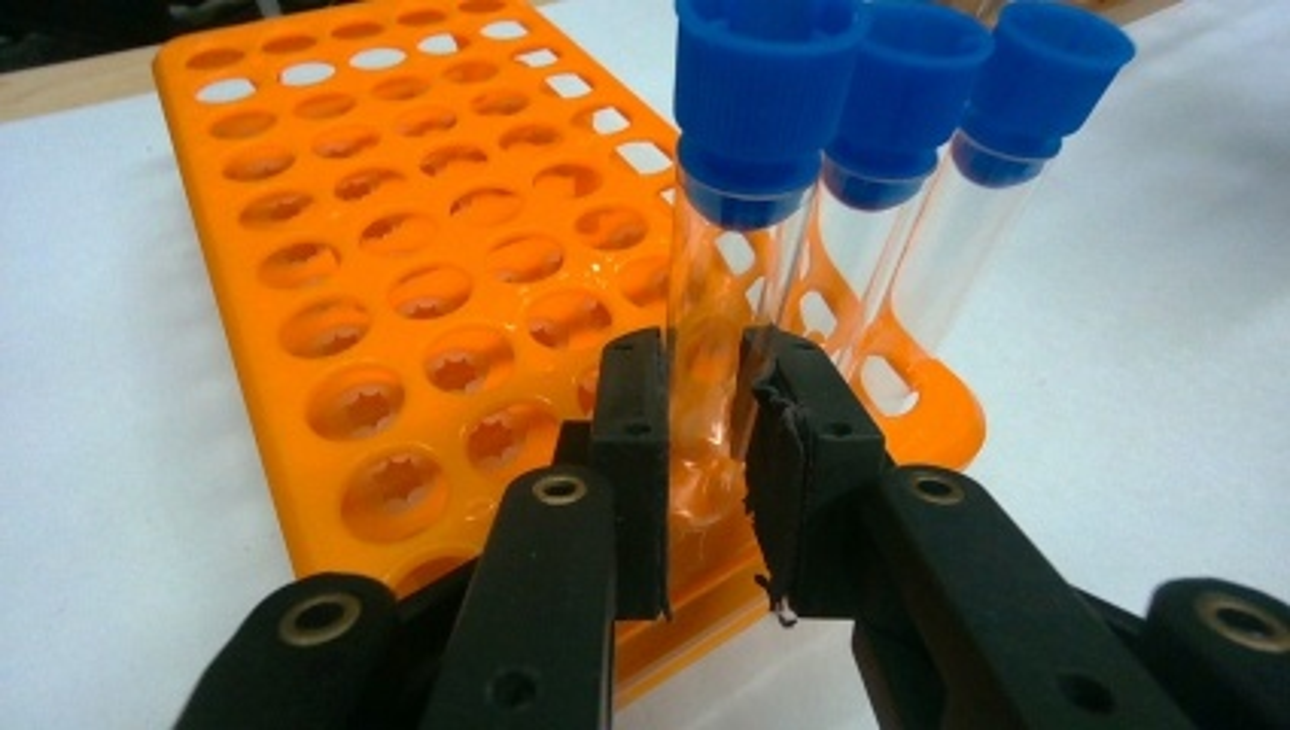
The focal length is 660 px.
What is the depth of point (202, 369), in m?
0.189
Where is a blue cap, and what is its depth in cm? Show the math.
Position in the image: (765, 50)
Opposite edges: (676, 114), (838, 114)
Size in pixels = 838 - 676 = 162 px
Actual size: about 1.2 cm
Depth = focal length * actual size / size in pixels = 660 * 1.2 / 162 = 4.9 cm
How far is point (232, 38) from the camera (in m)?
0.218
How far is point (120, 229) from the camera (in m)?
0.226
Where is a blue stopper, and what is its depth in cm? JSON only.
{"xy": [1063, 53], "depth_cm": 7.8}
